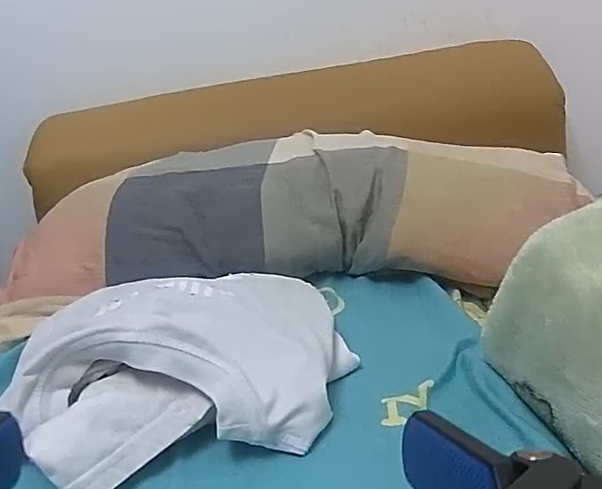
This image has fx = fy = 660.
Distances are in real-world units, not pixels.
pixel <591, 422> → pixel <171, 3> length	36 inches
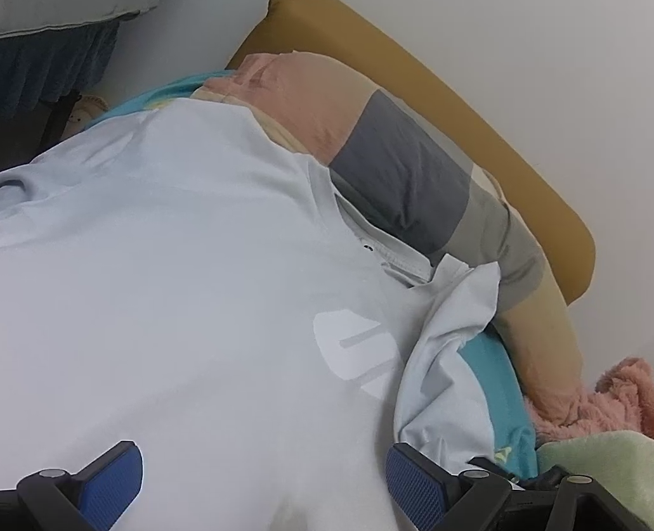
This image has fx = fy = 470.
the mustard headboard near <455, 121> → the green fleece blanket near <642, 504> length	27 inches
